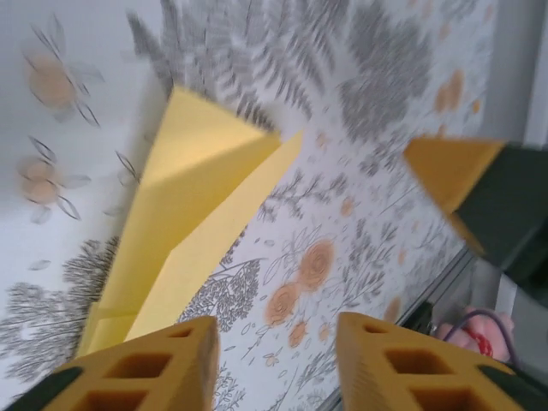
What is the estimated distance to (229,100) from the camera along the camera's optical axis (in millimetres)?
172

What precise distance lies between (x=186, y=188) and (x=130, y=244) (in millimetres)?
36

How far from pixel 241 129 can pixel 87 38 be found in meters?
0.08

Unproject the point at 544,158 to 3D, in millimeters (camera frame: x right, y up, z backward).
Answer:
(111, 19, -135)

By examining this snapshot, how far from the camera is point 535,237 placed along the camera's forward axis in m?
0.14

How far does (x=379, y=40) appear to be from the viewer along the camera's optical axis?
0.26 m

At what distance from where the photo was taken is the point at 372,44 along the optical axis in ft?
0.82

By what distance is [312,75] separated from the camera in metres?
0.21

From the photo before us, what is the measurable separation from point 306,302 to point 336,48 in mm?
183

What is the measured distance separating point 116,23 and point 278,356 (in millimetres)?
226

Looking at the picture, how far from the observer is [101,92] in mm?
130

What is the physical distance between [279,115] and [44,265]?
0.14m

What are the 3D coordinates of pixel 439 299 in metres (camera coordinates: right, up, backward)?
(0.252, -0.139, -0.498)

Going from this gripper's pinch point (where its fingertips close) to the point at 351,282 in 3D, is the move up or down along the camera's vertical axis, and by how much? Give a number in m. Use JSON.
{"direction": "down", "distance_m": 0.034}

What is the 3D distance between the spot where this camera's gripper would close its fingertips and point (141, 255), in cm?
8.4

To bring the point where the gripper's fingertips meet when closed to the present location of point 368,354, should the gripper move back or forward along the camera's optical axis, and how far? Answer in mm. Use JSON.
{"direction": "back", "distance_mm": 26}

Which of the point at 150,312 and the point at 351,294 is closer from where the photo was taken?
the point at 150,312

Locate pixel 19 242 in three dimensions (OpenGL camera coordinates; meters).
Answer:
(-0.091, -0.013, -0.121)

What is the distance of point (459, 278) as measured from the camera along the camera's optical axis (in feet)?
1.82

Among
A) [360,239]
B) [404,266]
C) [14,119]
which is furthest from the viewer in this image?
[404,266]

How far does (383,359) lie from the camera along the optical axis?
0.07 metres

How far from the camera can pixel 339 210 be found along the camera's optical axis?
26.3 centimetres

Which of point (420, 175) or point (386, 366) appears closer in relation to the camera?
point (386, 366)

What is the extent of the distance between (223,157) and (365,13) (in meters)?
0.16

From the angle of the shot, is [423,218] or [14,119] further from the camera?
[423,218]

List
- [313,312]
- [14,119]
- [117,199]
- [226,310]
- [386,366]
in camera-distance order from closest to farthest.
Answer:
[386,366] < [14,119] < [117,199] < [226,310] < [313,312]

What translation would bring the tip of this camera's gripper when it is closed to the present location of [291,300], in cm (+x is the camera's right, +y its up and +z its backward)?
(1.3, -3.3, -15.0)
